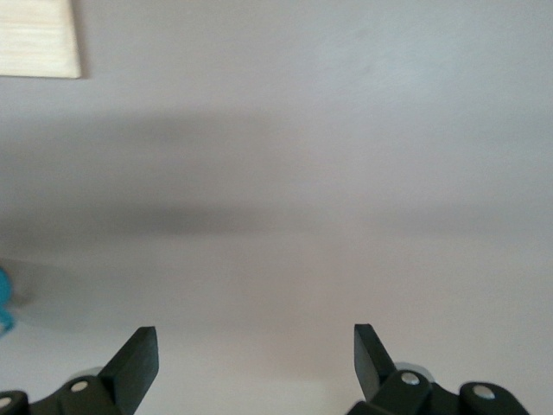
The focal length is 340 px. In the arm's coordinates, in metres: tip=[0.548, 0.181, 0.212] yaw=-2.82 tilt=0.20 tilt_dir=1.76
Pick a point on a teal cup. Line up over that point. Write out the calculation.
Teal cup: at (3, 297)
Spot straight below the gripper: (271, 202)
Error right in the image ≈ -0.319 m
Error up in the image ≈ -0.109 m
Image right, in the arm's axes = (cos(yaw), sin(yaw)) = (cos(-2.82), sin(-2.82)) = (-0.949, -0.316)
Image up, in the arm's axes = (-sin(yaw), cos(yaw)) = (0.316, -0.949)
Move = error right × image right + error up × image up = -0.319 × (-0.949, -0.316) + (-0.109) × (0.316, -0.949) = (0.268, 0.204) m
Target = tip + move = (0.548, 0.181) + (0.268, 0.204) = (0.816, 0.385) m
Distance to move = √(0.268² + 0.204²) = 0.337 m
Already lined up (within 0.02 m)? 0.337 ≥ 0.02, so no
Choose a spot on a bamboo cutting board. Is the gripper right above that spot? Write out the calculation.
Bamboo cutting board: at (39, 38)
Spot straight below the gripper: (271, 202)
Error right in the image ≈ -0.214 m
Error up in the image ≈ 0.166 m
Image right, in the arm's axes = (cos(yaw), sin(yaw)) = (cos(-2.82), sin(-2.82)) = (-0.949, -0.316)
Image up, in the arm's axes = (-sin(yaw), cos(yaw)) = (0.316, -0.949)
Move = error right × image right + error up × image up = -0.214 × (-0.949, -0.316) + 0.166 × (0.316, -0.949) = (0.256, -0.090) m
Target = tip + move = (0.548, 0.181) + (0.256, -0.090) = (0.804, 0.091) m
Distance to move = √(0.256² + (-0.090)²) = 0.271 m
Lined up (within 0.02 m)? 0.271 ≥ 0.02, so no
